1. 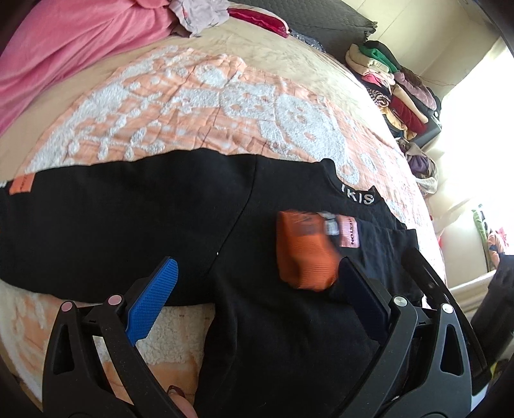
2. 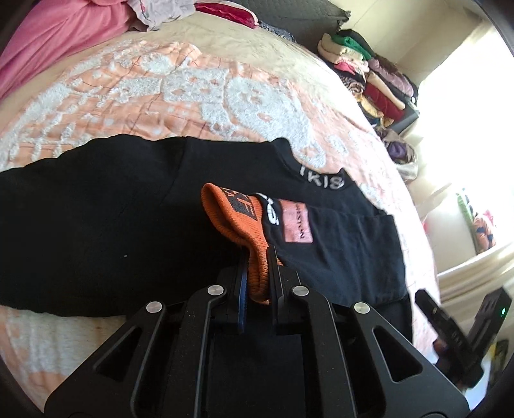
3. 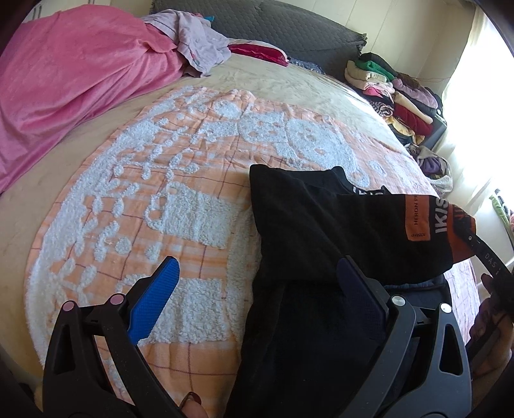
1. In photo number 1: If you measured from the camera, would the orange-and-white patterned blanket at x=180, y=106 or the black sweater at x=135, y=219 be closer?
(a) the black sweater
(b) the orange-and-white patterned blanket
(a) the black sweater
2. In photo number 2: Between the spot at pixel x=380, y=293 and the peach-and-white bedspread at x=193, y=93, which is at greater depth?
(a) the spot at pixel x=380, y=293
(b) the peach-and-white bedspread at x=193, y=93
(b) the peach-and-white bedspread at x=193, y=93
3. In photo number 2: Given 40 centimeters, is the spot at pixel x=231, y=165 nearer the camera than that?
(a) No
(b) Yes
(b) Yes
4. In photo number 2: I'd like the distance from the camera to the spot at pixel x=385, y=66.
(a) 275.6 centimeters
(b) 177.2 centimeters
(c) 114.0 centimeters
(c) 114.0 centimeters
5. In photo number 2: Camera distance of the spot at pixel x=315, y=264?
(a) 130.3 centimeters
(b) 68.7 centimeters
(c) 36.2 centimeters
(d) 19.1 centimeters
(d) 19.1 centimeters
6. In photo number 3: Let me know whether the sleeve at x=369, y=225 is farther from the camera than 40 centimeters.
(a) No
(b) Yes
(a) No
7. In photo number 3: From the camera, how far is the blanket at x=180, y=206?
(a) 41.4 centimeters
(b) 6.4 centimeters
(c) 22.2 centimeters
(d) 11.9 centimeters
(c) 22.2 centimeters
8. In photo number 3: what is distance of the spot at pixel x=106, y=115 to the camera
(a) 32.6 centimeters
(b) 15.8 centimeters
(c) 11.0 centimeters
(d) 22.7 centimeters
(a) 32.6 centimeters
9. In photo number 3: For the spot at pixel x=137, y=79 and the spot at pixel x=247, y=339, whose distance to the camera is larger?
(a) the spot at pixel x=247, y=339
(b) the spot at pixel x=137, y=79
(b) the spot at pixel x=137, y=79
